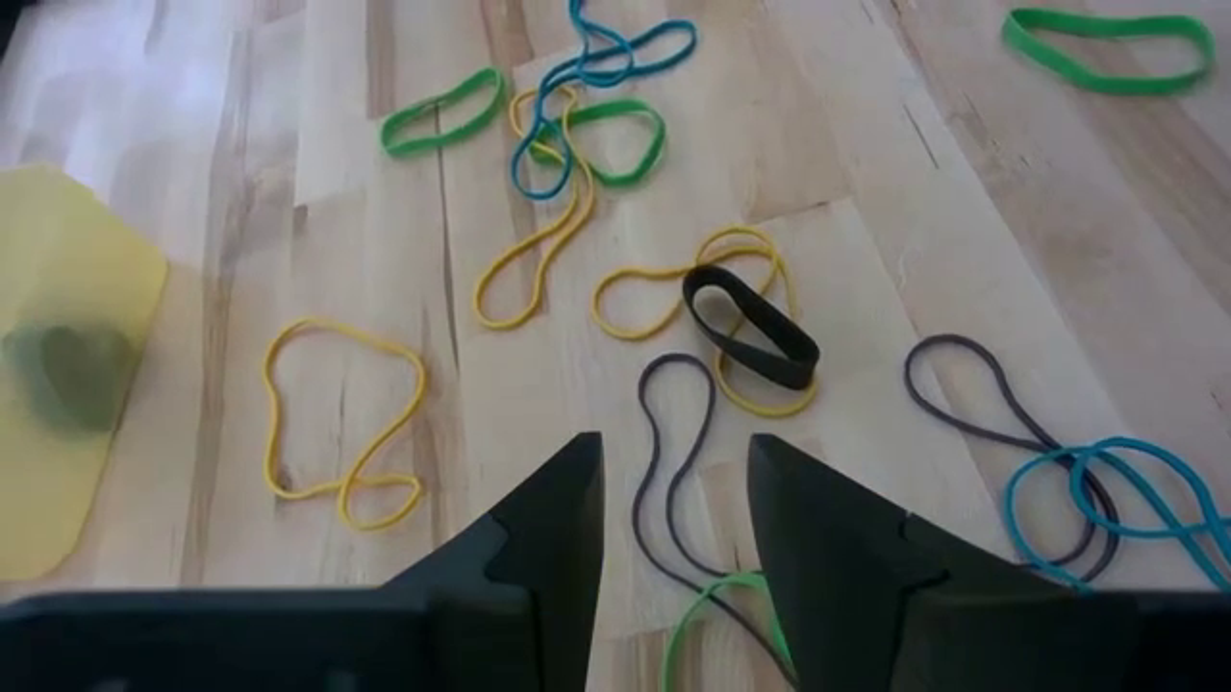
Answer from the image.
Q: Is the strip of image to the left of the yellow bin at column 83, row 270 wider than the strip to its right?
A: no
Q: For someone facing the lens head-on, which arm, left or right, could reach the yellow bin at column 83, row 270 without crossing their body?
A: right
